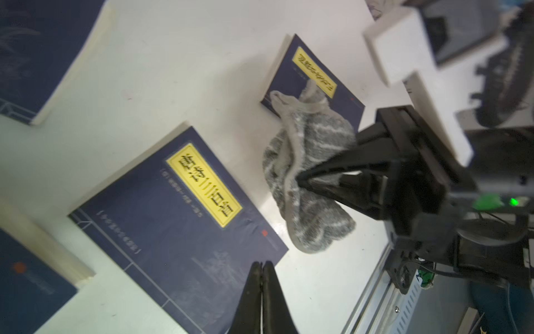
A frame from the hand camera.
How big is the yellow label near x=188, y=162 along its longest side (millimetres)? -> 96 mm.
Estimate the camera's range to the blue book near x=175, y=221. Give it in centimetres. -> 20.0 cm.
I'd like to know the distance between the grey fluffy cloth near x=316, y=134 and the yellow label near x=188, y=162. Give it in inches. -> 5.6 in.
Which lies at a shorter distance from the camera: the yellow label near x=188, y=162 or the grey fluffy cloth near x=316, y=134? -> The grey fluffy cloth.
